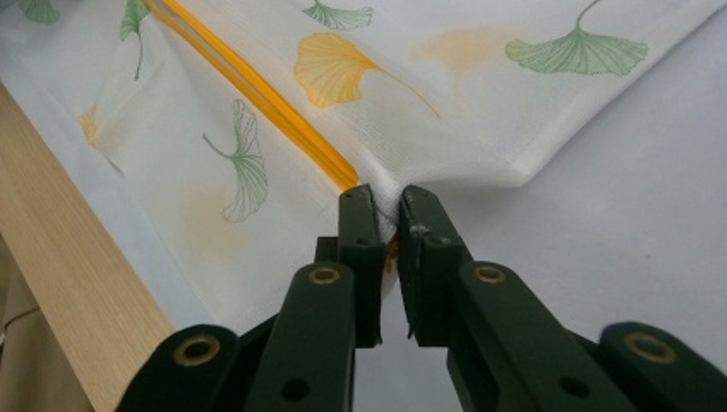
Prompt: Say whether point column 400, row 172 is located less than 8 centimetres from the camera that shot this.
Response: No

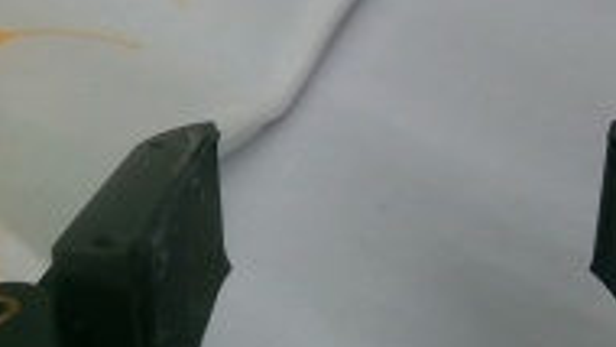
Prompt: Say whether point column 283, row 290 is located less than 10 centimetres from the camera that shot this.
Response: No

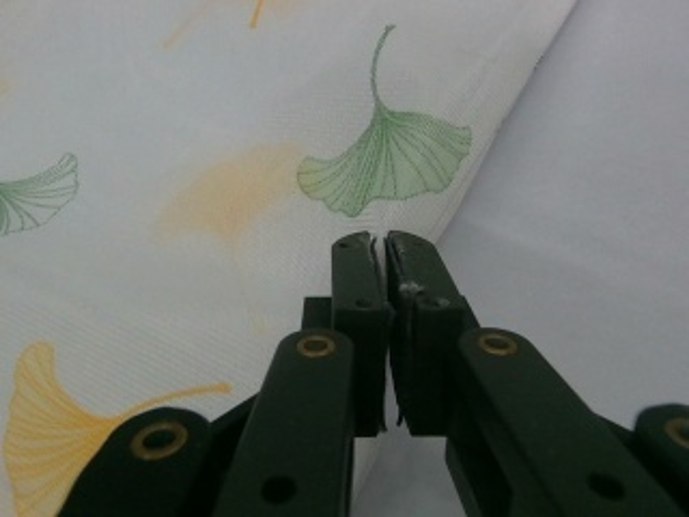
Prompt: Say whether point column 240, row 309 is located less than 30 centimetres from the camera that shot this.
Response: Yes

